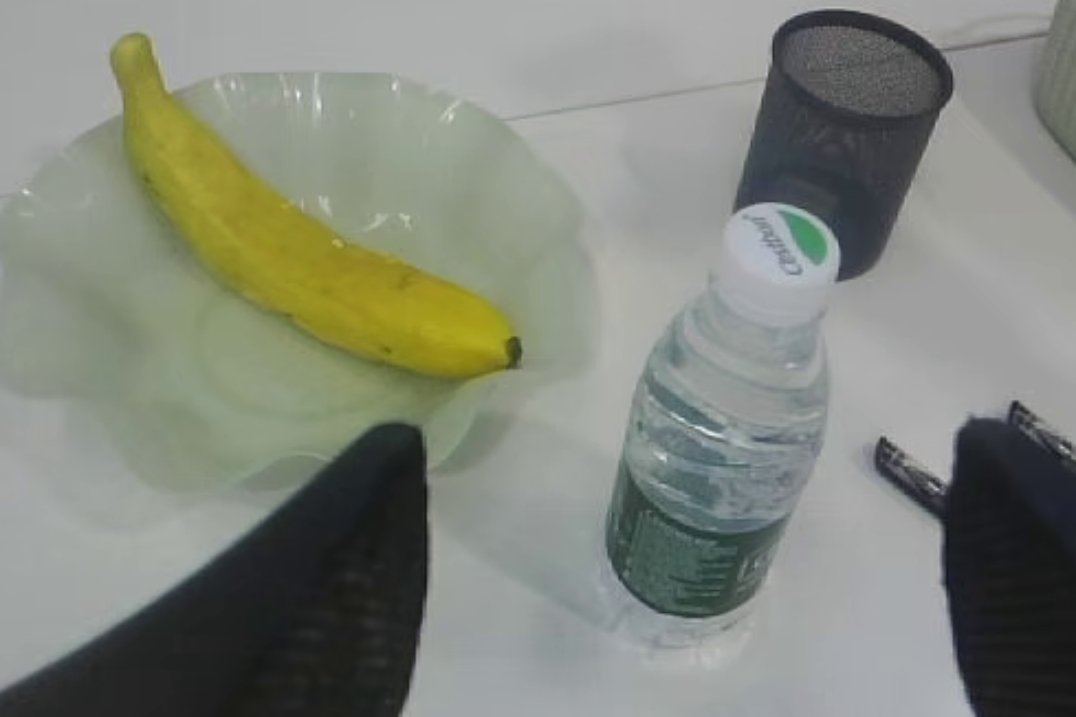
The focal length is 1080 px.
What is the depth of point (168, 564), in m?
0.375
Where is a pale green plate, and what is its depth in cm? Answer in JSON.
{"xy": [210, 390], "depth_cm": 42.5}
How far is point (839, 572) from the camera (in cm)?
41.3
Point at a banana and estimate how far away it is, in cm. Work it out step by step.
Position in the image: (355, 298)
Endpoints: (123, 113), (463, 375)
Size in pixels = √((463 - 123)² + (375 - 113)²) = 429 px
Physical size ≈ 17.2 cm
Depth = focal length · physical size / size in pixels = 1080 · 17.2 / 429 = 43.3 cm
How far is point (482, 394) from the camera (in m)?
0.380
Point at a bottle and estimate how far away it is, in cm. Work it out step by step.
Position in the image: (722, 445)
Endpoints: (635, 404), (818, 450)
Size in pixels = √((818 - 635)² + (450 - 404)²) = 189 px
Physical size ≈ 5.5 cm
Depth = focal length · physical size / size in pixels = 1080 · 5.5 / 189 = 31.4 cm
